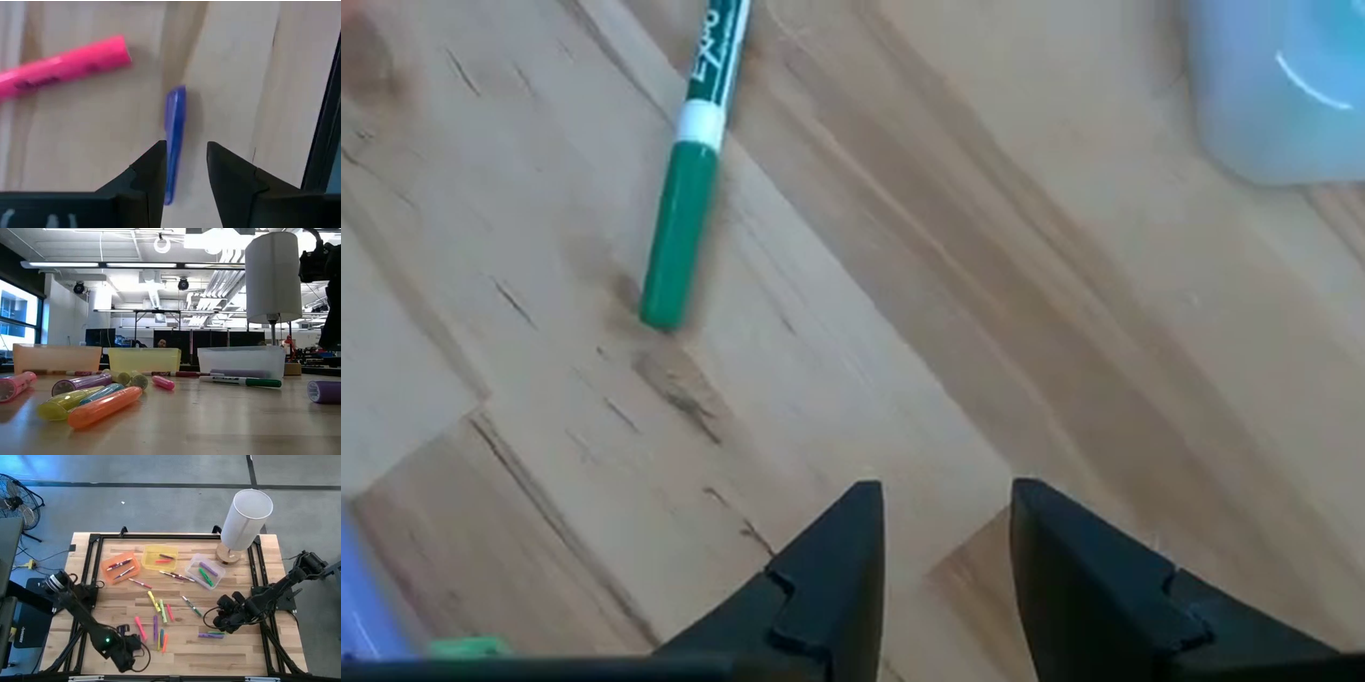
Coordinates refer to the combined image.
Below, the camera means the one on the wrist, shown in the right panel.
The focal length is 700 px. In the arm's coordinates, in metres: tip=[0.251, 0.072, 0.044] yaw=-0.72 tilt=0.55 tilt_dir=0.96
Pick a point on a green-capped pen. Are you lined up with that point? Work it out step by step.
Green-capped pen: at (683, 205)
Spot straight below the gripper: (950, 511)
Gap right in the image ≈ -0.064 m
Gap up in the image ≈ 0.073 m
Image right, in the arm's axes = (cos(yaw), sin(yaw)) = (cos(-0.72), sin(-0.72)) = (0.752, -0.659)
Image up, in the arm's axes = (-sin(yaw), cos(yaw)) = (0.659, 0.752)
Move = gap right · image right + gap up · image up = -0.064 · (0.752, -0.659) + 0.073 · (0.659, 0.752) = (0.000, 0.097) m
Target = tip + move = (0.251, 0.072) + (0.000, 0.097) = (0.251, 0.169) m
Length of the move = √(0.000² + 0.097²) = 0.097 m
Lined up (within 0.02 m)? 0.097 ≥ 0.02, so no
